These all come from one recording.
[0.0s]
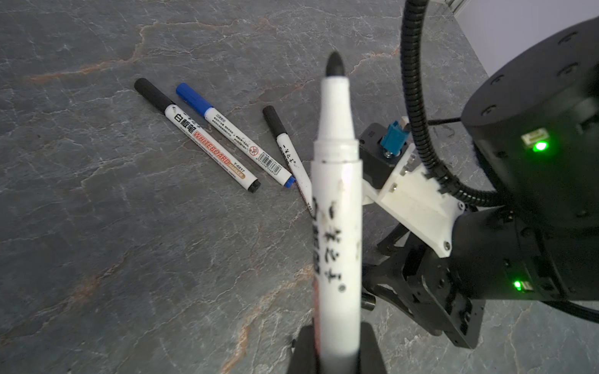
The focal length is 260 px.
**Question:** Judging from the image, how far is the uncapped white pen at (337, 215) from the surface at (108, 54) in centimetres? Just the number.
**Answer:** 30.2

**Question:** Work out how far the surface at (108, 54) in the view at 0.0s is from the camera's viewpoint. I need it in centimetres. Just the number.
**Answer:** 26.7

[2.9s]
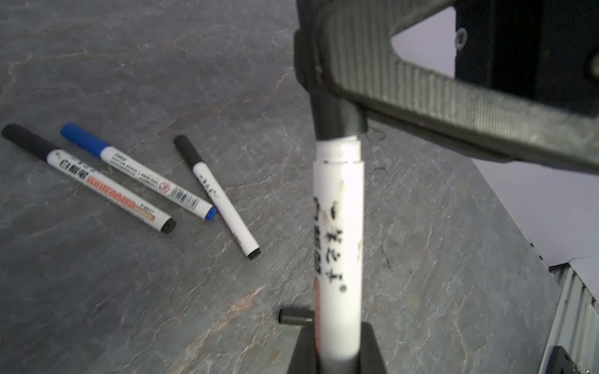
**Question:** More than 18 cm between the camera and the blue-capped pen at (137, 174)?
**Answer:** Yes

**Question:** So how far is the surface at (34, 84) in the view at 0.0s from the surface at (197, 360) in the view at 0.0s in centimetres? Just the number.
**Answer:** 24.4

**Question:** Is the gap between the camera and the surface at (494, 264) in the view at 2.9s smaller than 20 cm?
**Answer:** No

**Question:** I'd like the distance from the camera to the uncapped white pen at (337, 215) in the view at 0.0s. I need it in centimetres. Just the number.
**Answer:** 6.1

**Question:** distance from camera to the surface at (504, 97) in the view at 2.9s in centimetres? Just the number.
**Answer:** 5.2

